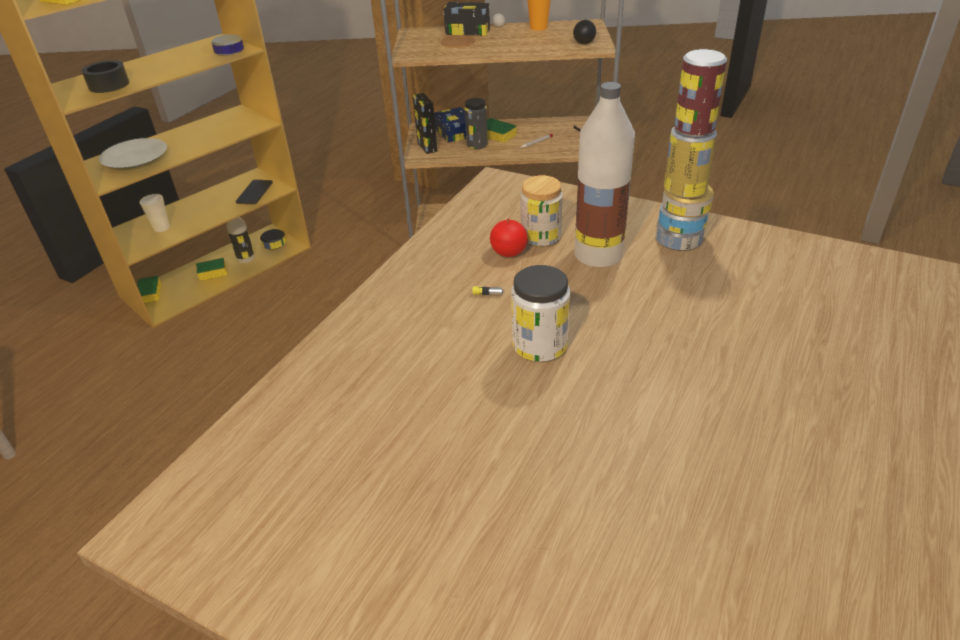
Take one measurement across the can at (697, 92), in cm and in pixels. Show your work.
True size ≈ 6.3 cm
Endpoints: (679, 90), (720, 96)
Apparent size = √((720 − 679)² + (96 − 90)²) = 41 px
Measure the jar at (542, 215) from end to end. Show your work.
True size ≈ 12.6 cm
Endpoints: (542, 176), (542, 246)
Apparent size = 246 − 176 = 70 px
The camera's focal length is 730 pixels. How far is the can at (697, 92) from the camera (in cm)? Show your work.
Distance from the camera = focal length × true size / apparent size = 730 × 6.3 / 41 = 112.2 cm
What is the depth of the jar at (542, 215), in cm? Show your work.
Distance from the camera = focal length × true size / apparent size = 730 × 12.6 / 70 = 131.4 cm
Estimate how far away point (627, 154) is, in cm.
116.0
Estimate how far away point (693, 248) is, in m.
1.309
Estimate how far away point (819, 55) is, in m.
3.711
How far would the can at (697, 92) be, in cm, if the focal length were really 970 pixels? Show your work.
Distance from the camera = focal length × true size / apparent size = 970 × 6.3 / 41 = 149.0 cm
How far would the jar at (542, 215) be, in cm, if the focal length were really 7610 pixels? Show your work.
Distance from the camera = focal length × true size / apparent size = 7610 × 12.6 / 70 = 1369.8 cm
